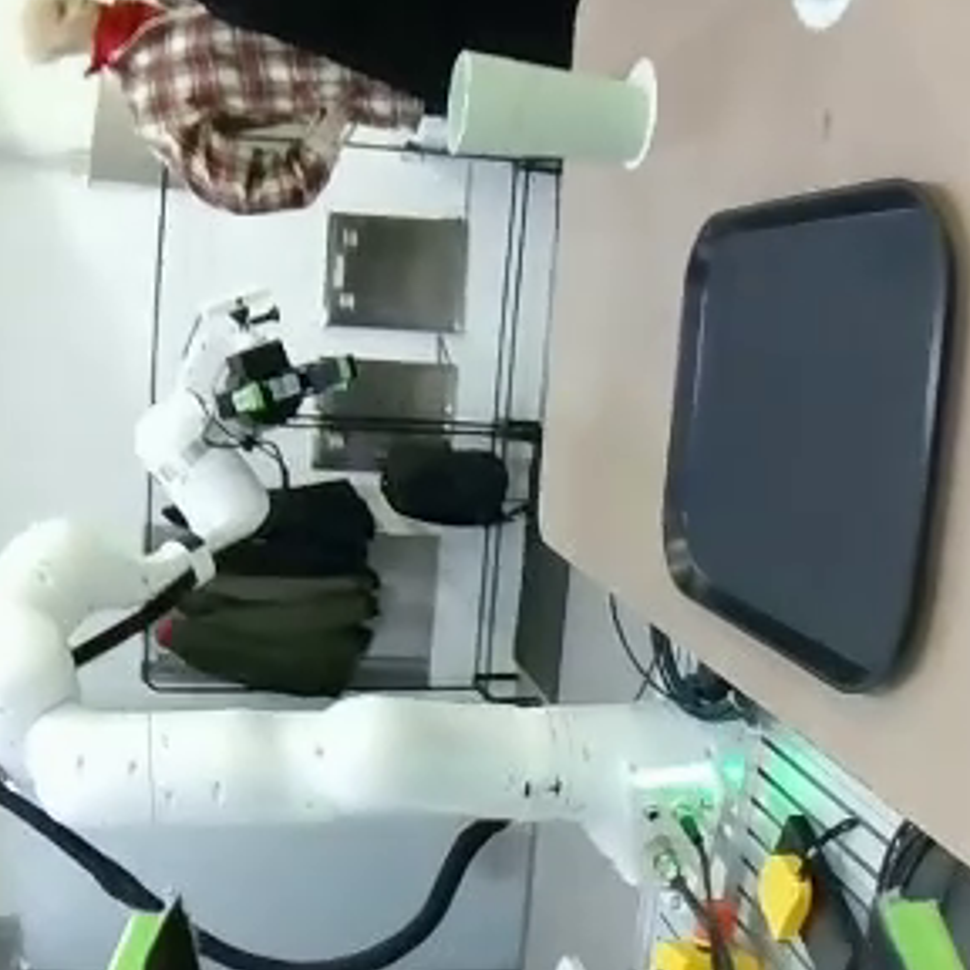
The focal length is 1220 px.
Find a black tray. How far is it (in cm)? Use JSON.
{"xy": [799, 513], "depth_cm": 70.1}
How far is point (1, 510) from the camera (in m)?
4.29
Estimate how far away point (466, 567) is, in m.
4.72
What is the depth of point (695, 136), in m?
0.86
